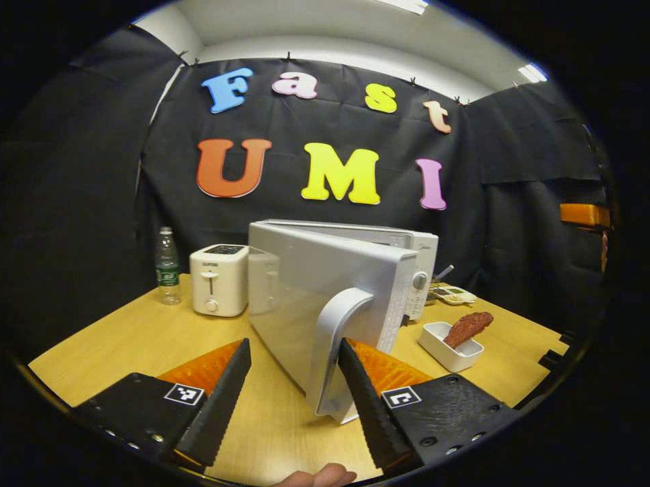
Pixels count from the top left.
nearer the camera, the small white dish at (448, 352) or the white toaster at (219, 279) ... The small white dish.
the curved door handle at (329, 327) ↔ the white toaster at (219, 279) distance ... 13.9 in.
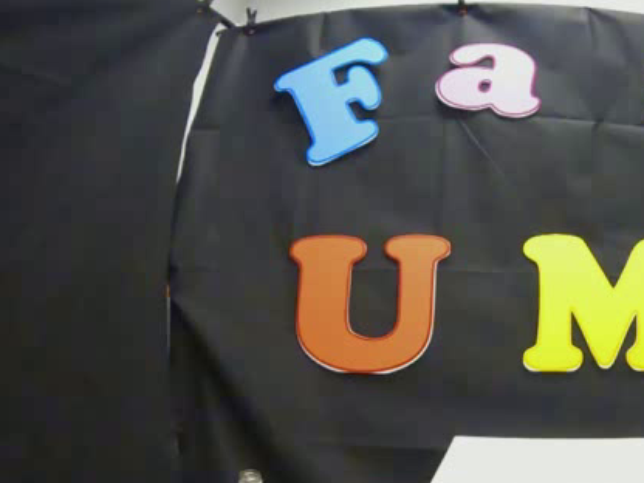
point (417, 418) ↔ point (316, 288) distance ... 13.2 in.
